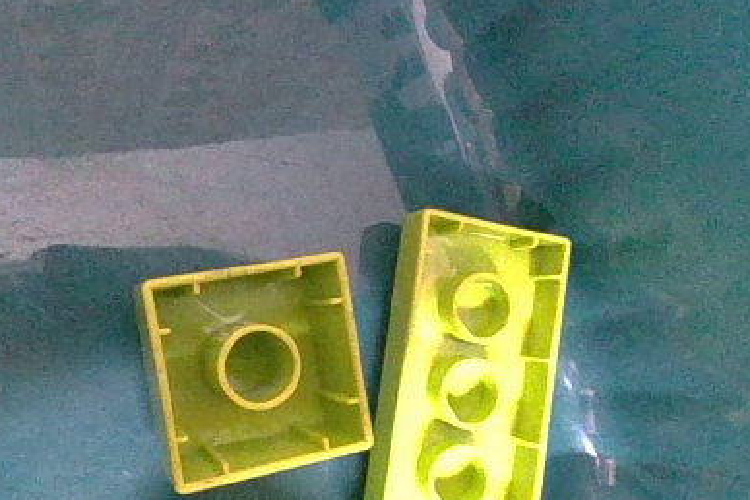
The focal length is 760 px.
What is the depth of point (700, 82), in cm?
11.4
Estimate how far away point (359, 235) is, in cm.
14.6
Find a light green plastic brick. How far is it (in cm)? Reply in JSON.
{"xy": [458, 468], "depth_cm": 14.1}
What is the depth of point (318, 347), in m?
0.124
